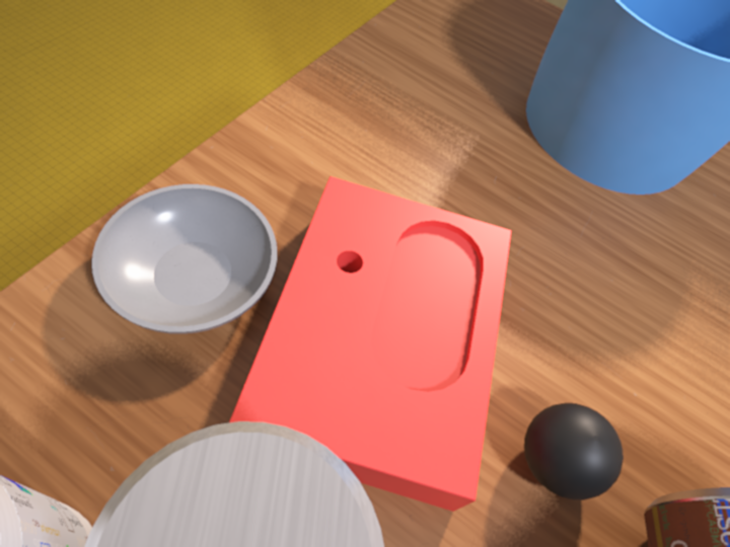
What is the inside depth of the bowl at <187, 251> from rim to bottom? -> 20 millimeters
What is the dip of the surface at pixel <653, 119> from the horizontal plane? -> 89 degrees
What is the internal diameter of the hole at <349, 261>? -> 14 millimeters
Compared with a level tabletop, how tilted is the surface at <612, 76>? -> 89 degrees
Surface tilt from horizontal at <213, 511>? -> 0 degrees
